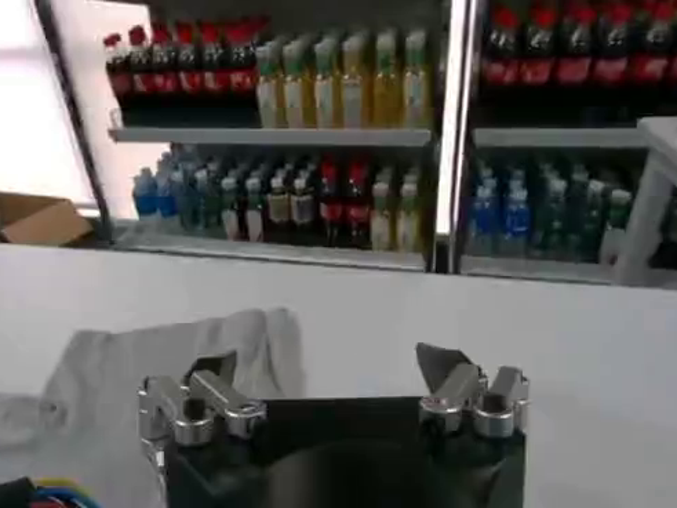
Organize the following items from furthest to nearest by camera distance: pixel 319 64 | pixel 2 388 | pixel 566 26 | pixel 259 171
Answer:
pixel 259 171 > pixel 319 64 > pixel 566 26 > pixel 2 388

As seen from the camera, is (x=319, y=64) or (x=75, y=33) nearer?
(x=319, y=64)

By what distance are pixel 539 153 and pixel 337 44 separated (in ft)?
1.965

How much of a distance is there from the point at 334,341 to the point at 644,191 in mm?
809

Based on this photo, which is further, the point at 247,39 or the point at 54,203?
the point at 54,203

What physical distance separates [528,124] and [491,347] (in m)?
0.824

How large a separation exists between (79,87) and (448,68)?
5.500 feet

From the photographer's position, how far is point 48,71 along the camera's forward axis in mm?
1903

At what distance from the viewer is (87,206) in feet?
7.187

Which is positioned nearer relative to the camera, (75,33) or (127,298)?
(127,298)

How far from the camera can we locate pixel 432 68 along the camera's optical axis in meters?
1.042

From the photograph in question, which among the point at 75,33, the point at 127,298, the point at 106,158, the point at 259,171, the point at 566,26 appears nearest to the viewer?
the point at 127,298

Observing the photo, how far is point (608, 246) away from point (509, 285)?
2.807 feet

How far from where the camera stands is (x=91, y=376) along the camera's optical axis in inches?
12.58

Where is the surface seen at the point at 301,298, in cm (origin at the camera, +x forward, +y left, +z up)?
(39.5, 3.3, -3.9)

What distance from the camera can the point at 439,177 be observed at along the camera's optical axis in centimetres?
104.2

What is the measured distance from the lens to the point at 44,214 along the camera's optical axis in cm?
197.8

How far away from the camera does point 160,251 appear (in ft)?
4.278

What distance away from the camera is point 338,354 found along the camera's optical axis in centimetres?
33.3

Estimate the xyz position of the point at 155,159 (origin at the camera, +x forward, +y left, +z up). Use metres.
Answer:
(1.959, 0.802, 0.411)

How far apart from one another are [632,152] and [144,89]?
4.151ft

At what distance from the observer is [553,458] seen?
0.255 meters

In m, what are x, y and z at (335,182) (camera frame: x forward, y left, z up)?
(1.193, 0.009, 0.184)
